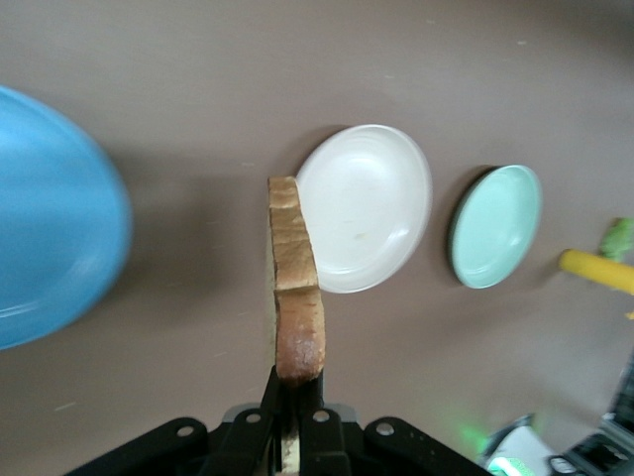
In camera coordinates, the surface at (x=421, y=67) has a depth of 457 millimeters.
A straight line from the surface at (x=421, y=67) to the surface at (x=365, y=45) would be 86 millimeters long.
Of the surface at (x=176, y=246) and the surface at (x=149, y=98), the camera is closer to the surface at (x=149, y=98).
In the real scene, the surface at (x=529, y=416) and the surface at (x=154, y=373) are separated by 977 millimeters, point to point.
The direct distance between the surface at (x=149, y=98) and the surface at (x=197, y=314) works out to 217 millimeters.
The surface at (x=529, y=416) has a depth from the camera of 986 millimeters.
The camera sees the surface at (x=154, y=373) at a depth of 402 millimeters.
